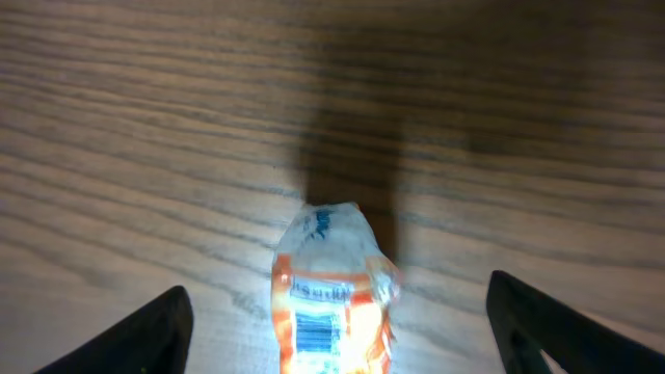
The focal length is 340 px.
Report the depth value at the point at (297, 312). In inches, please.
4 inches
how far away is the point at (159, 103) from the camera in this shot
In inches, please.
6 inches
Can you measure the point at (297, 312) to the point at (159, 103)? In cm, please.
11 centimetres
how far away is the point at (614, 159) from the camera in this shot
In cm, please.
12 centimetres
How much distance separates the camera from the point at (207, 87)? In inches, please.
6 inches
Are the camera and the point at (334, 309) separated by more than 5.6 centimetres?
Yes
